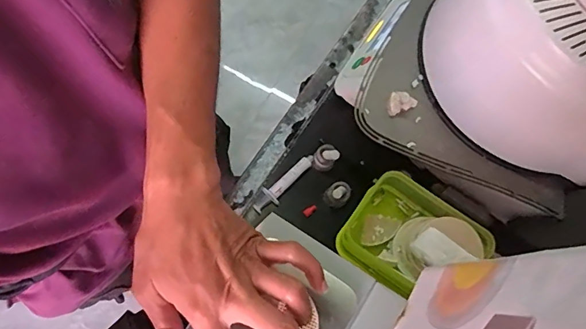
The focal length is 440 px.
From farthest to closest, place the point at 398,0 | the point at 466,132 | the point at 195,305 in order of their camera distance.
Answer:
the point at 398,0 → the point at 466,132 → the point at 195,305

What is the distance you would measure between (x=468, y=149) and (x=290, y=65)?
110.4cm

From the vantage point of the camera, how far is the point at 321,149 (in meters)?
0.630

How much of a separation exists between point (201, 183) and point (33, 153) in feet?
0.398

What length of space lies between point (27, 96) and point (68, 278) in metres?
0.266

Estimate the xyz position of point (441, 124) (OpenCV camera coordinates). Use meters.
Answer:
(0.163, -0.042, 0.519)

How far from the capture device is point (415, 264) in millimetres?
481

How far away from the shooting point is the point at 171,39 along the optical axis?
318 mm

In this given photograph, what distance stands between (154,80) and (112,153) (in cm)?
10.6

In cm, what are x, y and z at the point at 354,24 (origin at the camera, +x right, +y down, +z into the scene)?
(9.2, -21.9, 73.3)

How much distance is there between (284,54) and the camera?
1554 millimetres

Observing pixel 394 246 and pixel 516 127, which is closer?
pixel 516 127

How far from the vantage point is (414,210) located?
53.3 cm

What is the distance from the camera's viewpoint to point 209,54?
13.26 inches

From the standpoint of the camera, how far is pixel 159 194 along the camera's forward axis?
302 millimetres

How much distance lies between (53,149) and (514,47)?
15.37 inches

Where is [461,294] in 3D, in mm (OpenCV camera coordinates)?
(71, 56, 191)

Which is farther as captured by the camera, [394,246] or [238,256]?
[394,246]

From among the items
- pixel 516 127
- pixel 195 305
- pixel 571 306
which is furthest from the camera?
pixel 516 127

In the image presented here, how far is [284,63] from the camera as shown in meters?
1.546

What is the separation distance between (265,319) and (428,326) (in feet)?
0.392

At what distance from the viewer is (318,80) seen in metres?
0.688

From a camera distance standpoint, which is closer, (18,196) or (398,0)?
(18,196)
